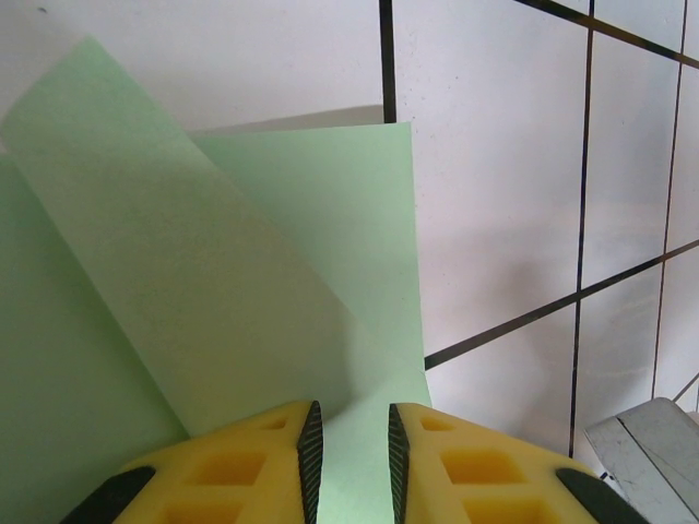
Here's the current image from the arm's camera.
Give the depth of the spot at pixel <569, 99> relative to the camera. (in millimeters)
149 millimeters
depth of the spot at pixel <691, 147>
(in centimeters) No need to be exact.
24 centimeters
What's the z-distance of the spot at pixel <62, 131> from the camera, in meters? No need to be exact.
0.06 meters
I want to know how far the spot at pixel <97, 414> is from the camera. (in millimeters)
69 millimeters
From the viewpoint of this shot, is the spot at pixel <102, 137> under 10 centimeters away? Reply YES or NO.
YES
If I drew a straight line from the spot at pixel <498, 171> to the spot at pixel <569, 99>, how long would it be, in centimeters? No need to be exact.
5 centimeters
